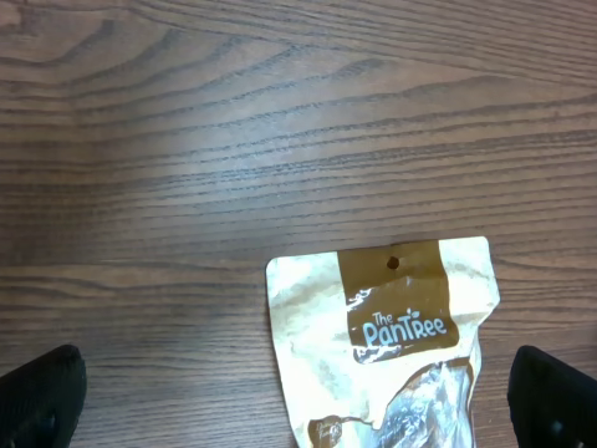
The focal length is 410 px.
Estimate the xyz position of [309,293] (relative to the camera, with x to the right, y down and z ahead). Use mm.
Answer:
(6, 41, 238)

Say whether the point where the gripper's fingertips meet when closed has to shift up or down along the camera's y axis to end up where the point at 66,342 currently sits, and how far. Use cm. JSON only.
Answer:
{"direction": "down", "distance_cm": 2.8}

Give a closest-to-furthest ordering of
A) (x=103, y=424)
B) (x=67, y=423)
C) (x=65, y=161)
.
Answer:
1. (x=67, y=423)
2. (x=65, y=161)
3. (x=103, y=424)

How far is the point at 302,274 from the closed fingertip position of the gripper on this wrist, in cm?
14.4

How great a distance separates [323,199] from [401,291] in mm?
72

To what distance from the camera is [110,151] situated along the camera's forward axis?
202mm

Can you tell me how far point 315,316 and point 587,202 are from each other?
0.743 ft

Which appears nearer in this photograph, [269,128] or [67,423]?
[67,423]

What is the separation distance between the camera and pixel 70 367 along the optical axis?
8.9cm

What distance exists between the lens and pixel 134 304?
0.705ft

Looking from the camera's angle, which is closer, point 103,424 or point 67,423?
point 67,423

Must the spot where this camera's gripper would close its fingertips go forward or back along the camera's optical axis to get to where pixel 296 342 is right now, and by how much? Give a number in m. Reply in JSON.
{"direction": "forward", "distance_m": 0.139}

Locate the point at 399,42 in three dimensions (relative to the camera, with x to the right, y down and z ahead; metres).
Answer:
(0.060, -0.108, 0.241)

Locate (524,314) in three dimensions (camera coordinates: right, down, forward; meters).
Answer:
(0.165, 0.066, 0.297)

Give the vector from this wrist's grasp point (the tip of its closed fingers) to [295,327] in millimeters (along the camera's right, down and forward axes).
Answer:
(1, 26, 138)

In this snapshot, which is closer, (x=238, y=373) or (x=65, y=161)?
(x=65, y=161)

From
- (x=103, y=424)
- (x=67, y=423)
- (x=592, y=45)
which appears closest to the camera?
(x=67, y=423)

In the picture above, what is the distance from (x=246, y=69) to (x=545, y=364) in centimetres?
19.2

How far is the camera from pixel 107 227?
0.206 m

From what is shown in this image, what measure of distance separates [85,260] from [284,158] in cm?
11.8

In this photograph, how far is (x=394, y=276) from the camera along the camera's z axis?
0.807 feet

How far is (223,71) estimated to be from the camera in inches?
8.39

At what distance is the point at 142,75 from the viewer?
202 mm

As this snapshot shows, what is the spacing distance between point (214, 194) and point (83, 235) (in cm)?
6.9

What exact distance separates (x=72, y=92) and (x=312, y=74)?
0.124 m

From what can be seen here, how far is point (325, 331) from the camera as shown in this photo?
23.4 cm

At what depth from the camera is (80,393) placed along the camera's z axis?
0.307 ft
